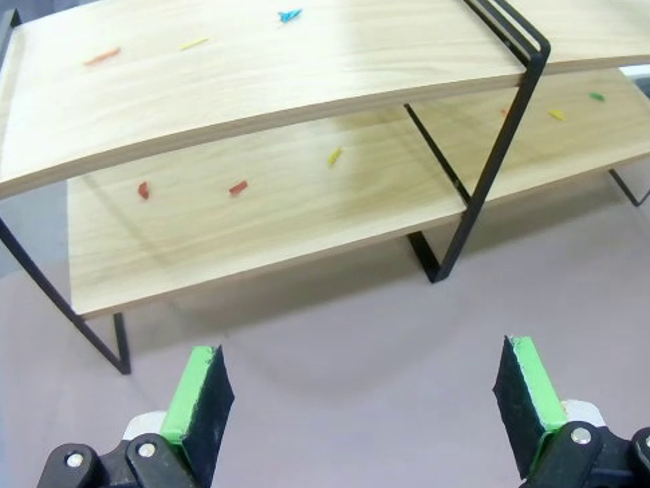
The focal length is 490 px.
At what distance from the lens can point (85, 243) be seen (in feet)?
1.36

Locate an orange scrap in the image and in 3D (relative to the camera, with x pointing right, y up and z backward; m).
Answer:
(102, 56), at (-0.167, 0.138, -0.319)

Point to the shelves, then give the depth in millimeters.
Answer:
(259,83), 312 millimeters

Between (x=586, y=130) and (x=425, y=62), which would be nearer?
(x=425, y=62)

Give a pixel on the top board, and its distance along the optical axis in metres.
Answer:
(367, 31), 0.357 metres

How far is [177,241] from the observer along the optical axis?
1.402 feet

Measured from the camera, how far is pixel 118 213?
437 mm

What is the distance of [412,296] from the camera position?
59.3cm

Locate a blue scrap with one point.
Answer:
[290,14]

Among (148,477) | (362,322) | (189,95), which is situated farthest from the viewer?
(362,322)

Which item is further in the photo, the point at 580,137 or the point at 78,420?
the point at 580,137

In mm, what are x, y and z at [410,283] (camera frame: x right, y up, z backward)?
(107, -50, -598)

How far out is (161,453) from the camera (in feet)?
0.29

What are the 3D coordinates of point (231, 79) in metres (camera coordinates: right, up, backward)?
(-0.064, 0.111, -0.313)

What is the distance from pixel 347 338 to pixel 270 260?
183 mm

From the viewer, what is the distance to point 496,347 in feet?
1.83

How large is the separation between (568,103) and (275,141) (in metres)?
0.44

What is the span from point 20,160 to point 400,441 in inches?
18.09

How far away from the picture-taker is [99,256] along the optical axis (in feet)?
1.34

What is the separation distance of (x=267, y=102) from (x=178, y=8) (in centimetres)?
14.9

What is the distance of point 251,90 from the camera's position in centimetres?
30.7
